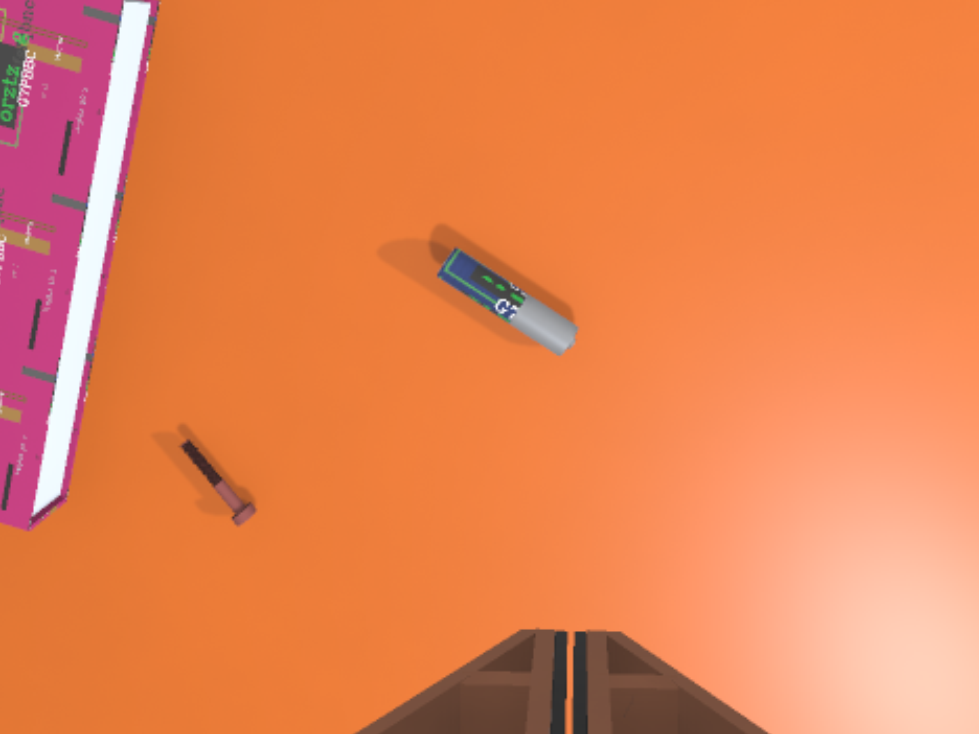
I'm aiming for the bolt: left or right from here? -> left
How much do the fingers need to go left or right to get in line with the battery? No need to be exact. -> left: 2 centimetres
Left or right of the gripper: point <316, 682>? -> left
